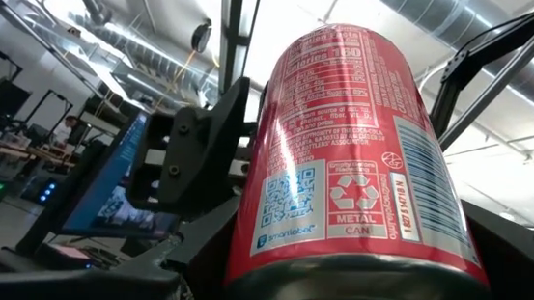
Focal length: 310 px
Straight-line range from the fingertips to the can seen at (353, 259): 49 millimeters.
